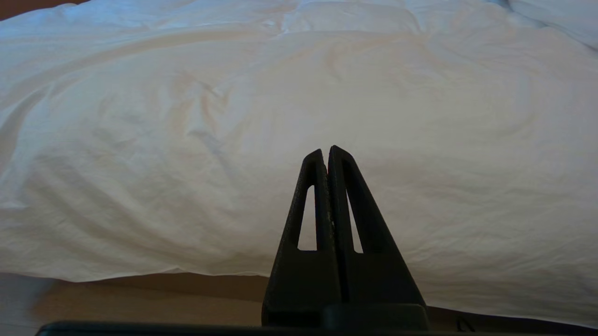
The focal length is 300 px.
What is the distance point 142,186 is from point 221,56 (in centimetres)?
26.5

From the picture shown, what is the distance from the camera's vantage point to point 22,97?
0.441 meters

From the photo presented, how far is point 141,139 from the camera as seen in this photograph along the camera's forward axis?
1.305ft

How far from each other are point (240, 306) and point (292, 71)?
0.623 metres

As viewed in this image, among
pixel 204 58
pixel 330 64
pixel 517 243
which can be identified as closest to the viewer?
pixel 517 243

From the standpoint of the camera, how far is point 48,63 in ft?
1.639

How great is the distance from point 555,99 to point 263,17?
606mm

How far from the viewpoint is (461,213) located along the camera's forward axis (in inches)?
13.43

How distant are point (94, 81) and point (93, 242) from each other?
240 mm

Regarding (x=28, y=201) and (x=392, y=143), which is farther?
(x=28, y=201)

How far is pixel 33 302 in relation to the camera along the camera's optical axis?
0.810 m

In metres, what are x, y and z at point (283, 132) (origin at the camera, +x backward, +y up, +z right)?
(-0.378, 0.050, -0.021)

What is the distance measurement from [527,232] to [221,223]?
34.9 cm

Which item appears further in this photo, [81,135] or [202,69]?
[202,69]

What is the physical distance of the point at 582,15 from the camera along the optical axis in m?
0.524

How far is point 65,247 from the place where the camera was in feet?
1.434

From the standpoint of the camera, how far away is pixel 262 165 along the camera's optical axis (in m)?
0.365

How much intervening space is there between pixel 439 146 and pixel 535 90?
0.514 feet

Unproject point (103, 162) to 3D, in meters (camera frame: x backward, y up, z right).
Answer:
(-0.400, 0.015, -0.261)

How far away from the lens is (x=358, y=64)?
0.475 m

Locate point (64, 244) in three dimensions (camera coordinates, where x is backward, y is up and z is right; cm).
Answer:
(-43.5, -10.2, -34.0)

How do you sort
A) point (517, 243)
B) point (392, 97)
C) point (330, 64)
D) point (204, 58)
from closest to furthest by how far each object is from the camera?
point (517, 243) → point (392, 97) → point (330, 64) → point (204, 58)

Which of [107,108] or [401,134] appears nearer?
[401,134]
